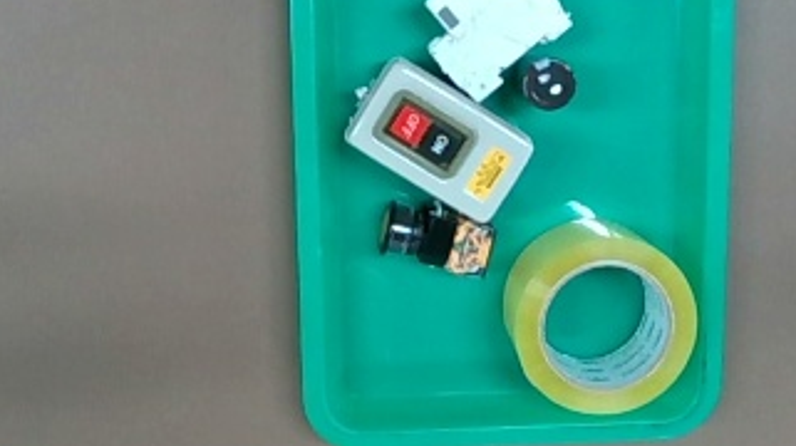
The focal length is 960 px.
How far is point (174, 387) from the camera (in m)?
0.618
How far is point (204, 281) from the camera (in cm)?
60.9
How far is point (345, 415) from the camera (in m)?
0.596
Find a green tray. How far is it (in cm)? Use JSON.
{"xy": [410, 362], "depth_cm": 61.8}
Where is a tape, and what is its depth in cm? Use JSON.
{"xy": [608, 385], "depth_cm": 58.2}
